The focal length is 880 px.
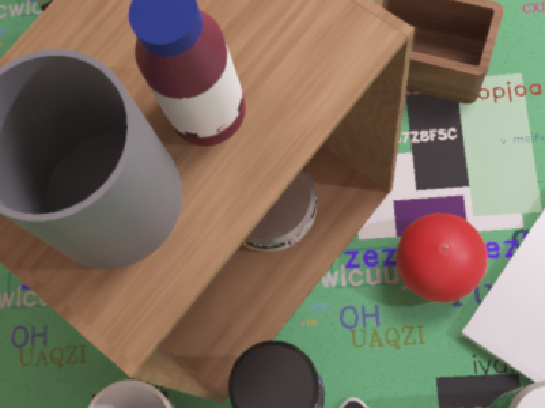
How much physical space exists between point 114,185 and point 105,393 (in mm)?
352

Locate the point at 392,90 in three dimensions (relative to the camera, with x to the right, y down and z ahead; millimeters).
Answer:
(77, -73, 563)

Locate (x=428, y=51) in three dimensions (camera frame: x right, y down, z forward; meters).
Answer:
(0.145, -0.142, 0.814)

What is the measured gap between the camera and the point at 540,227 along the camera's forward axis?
75.2 centimetres

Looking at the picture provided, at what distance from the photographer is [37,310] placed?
0.788m

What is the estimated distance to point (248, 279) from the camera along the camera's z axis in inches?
30.39

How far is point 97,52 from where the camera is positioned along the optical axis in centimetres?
49.4

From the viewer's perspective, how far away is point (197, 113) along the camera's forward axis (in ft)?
1.396

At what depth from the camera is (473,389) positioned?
736 millimetres

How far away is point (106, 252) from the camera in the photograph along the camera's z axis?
1.392ft

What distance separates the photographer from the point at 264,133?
0.471 m

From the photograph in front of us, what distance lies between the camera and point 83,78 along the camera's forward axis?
40.0 centimetres

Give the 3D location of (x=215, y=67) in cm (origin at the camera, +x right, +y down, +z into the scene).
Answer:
(-2.6, -6.2, 39.6)
